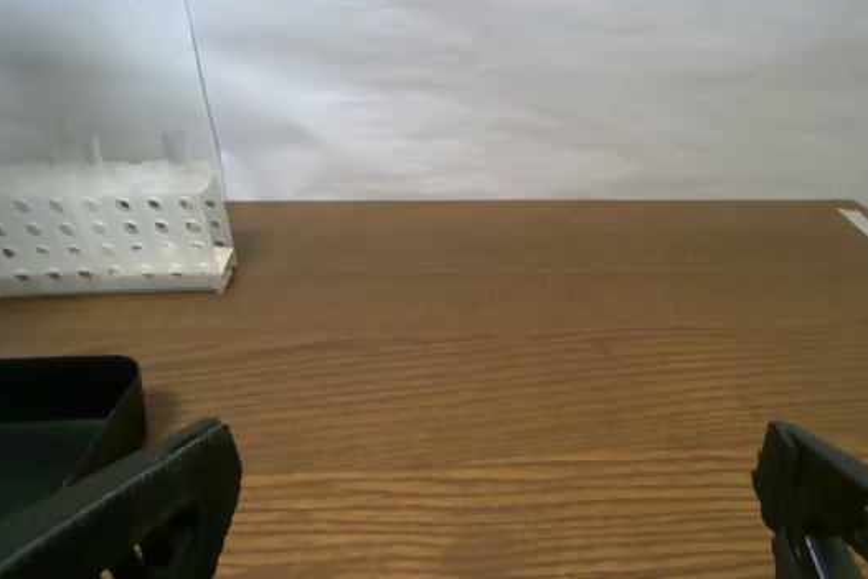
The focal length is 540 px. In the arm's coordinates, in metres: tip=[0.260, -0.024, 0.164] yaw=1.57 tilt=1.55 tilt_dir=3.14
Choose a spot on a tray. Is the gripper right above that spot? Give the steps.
Tray: at (45, 418)
Going straight down, the gripper lands: below the image
Gap right in the image ≈ -0.264 m
Gap up in the image ≈ 0.163 m
Image right, in the arm's axes = (cos(yaw), sin(yaw)) = (cos(1.57), sin(1.57)) = (0.001, 1.000)
Image up, in the arm's axes = (-sin(yaw), cos(yaw)) = (-1.000, 0.001)
Move = gap right × image right + gap up × image up = -0.264 × (0.001, 1.000) + 0.163 × (-1.000, 0.001) = (-0.163, -0.264) m
New position = tip + move = (0.260, -0.024) + (-0.163, -0.264) = (0.097, -0.288) m
Distance to move = √((-0.163)² + (-0.264)²) = 0.310 m
Lined up (within 0.02 m)? 0.310 ≥ 0.02, so no
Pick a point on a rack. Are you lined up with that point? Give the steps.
Rack: at (103, 233)
Going straight down, the gripper lands: below the image
Gap right in the image ≈ -0.297 m
Gap up in the image ≈ 0.295 m
Image right, in the arm's axes = (cos(yaw), sin(yaw)) = (cos(1.57), sin(1.57)) = (0.001, 1.000)
Image up, in the arm's axes = (-sin(yaw), cos(yaw)) = (-1.000, 0.001)
Move = gap right × image right + gap up × image up = -0.297 × (0.001, 1.000) + 0.295 × (-1.000, 0.001) = (-0.295, -0.297) m
New position = tip + move = (0.260, -0.024) + (-0.295, -0.297) = (-0.035, -0.321) m
Distance to move = √((-0.295)² + (-0.297)²) = 0.419 m
Lined up (within 0.02 m)? 0.419 ≥ 0.02, so no
